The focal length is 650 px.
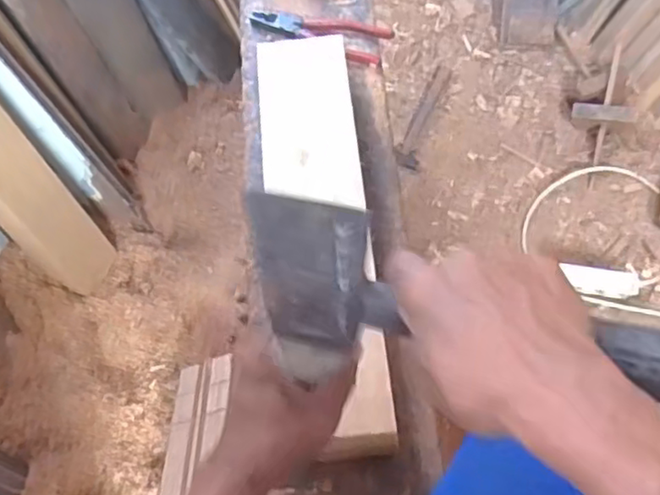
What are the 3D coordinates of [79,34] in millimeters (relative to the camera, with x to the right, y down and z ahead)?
(-452, -386, 1158)

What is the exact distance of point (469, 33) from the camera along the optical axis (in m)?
1.584

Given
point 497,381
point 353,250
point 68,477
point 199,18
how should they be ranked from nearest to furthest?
point 497,381 < point 353,250 < point 68,477 < point 199,18

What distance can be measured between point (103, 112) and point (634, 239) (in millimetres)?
1095

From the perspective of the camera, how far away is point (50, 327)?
1073 millimetres

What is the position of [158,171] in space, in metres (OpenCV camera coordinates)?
(-0.354, -0.157, 1.335)

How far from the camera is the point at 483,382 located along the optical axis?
329mm

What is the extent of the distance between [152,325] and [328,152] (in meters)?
0.551

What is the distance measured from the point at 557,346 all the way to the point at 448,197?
3.729ft

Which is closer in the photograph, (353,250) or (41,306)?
(353,250)

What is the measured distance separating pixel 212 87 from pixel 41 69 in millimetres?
424

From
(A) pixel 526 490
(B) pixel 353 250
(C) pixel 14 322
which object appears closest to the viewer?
(B) pixel 353 250

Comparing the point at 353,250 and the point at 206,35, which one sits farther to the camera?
the point at 206,35

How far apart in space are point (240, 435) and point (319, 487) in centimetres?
19.7

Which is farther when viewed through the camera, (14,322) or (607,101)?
(607,101)

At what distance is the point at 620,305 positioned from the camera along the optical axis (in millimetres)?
1300

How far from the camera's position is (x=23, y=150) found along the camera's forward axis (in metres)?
1.023

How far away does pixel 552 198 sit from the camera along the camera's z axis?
1417mm

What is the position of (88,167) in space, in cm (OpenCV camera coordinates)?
(-43.3, -14.4, 115.4)

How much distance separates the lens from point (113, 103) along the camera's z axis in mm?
1259

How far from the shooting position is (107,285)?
3.851 feet

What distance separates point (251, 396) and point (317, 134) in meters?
0.360

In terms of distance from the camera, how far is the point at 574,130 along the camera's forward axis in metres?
1.480
